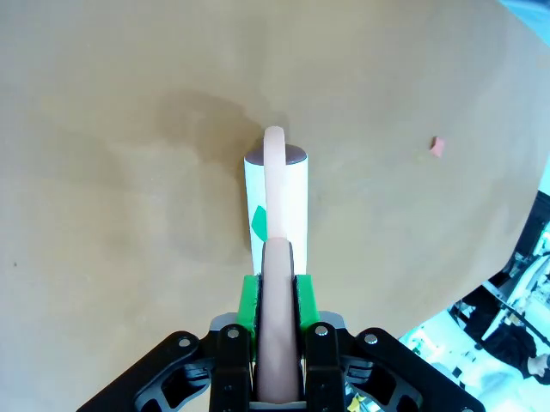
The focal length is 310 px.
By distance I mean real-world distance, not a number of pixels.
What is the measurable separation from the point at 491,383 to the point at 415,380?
83.9cm

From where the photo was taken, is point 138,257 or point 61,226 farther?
point 138,257

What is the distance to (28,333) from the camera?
0.201m

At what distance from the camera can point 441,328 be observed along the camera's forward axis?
754mm

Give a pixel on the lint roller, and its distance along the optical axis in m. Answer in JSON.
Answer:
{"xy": [277, 193], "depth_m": 0.152}

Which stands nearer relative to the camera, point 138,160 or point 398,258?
point 138,160

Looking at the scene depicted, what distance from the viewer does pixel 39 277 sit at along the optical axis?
0.189m

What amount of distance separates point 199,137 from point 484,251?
619mm

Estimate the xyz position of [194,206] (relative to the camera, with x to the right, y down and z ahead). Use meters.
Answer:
(-0.059, -0.003, 0.224)

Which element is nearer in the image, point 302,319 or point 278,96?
point 302,319

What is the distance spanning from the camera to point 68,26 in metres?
0.131

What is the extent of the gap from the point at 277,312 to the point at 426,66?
0.889ft

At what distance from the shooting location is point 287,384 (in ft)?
0.302

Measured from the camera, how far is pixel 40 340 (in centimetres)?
21.0

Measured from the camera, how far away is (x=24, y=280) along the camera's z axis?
0.183m

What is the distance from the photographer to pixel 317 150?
0.248m

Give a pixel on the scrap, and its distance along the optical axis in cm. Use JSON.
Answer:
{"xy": [438, 148], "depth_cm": 31.7}

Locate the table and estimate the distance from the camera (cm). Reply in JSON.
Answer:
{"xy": [104, 130], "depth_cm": 17.1}

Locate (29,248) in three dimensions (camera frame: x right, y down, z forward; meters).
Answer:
(-0.179, 0.028, 0.177)

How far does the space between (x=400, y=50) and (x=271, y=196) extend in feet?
0.638
